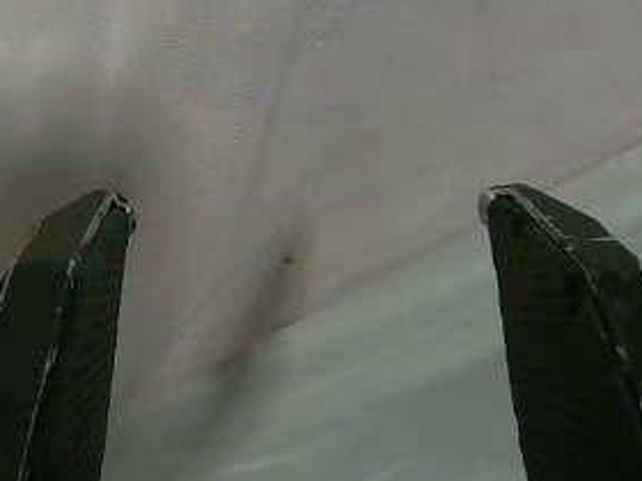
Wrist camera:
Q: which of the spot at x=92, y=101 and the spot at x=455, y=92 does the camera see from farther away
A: spot at x=455, y=92
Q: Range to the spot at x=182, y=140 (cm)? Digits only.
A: 14.5
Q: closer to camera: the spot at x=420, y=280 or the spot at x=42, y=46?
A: spot at x=42, y=46
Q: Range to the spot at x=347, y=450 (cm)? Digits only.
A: 29.3
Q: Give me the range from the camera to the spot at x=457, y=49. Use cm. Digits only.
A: 16.2
